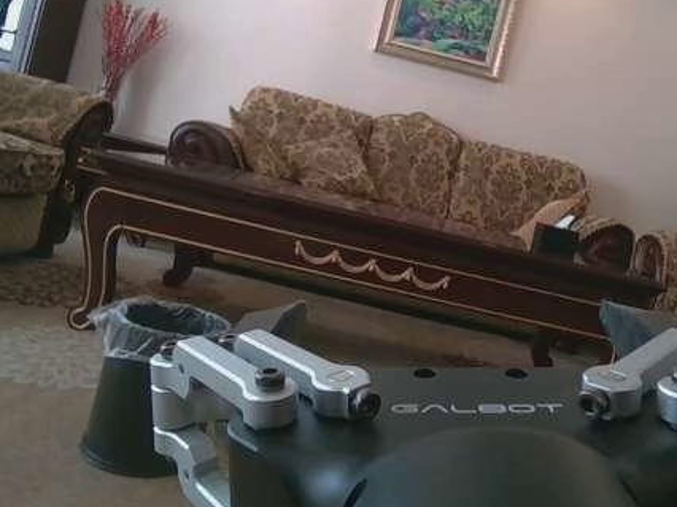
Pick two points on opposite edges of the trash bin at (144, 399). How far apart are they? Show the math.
Real size ≈ 32.9 cm
Edges: (130, 476), (163, 303)
Size in pixels = √((163 - 130)² + (476 - 303)²) = 176 px
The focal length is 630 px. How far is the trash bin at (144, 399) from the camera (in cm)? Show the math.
Depth = focal length × real size / size in pixels = 630 × 32.9 / 176 = 117.8 cm
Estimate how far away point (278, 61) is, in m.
3.829
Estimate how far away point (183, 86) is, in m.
3.801
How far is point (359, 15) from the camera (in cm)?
385.3
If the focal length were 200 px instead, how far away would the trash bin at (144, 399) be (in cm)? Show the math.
Depth = focal length × real size / size in pixels = 200 × 32.9 / 176 = 37.4 cm
